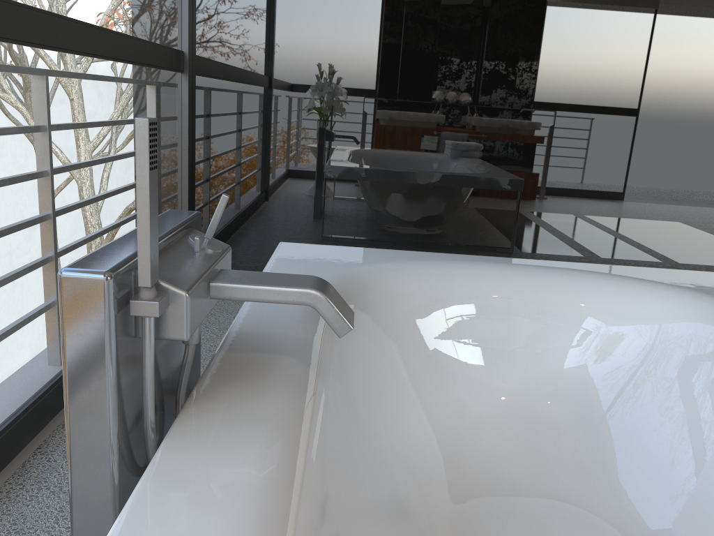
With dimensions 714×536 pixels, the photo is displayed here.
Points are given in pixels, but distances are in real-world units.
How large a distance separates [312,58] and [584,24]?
4.03 ft

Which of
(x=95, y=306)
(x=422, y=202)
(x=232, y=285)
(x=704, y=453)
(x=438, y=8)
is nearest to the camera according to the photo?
(x=95, y=306)

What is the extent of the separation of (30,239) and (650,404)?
2.33 meters

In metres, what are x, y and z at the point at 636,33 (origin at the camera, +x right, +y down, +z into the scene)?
(1.25, -1.02, 2.77)

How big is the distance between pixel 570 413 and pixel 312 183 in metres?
1.72

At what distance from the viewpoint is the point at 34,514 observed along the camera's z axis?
4.41ft

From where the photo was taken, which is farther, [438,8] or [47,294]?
[47,294]

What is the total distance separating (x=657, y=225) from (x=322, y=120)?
1.68 m

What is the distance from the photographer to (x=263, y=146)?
2.91 meters

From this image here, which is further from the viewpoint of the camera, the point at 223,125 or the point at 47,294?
the point at 47,294

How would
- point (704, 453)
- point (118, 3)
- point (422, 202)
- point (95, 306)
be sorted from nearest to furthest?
point (95, 306) → point (704, 453) → point (422, 202) → point (118, 3)

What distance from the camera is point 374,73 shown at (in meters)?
2.82

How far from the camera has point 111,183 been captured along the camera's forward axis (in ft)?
10.8

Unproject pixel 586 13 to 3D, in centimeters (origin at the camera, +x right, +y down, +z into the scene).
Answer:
(102, -110, 275)

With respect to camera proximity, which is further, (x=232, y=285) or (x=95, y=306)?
(x=232, y=285)

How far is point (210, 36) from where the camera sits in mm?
2786

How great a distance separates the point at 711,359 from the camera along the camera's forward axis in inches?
57.3

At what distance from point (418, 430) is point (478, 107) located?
1801 mm

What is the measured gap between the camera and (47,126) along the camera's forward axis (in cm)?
403

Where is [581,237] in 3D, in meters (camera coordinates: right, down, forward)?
(1.09, -0.12, 3.00)

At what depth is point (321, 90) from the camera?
2841 mm

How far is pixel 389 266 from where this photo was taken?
1636mm

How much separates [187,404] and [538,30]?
2.52m
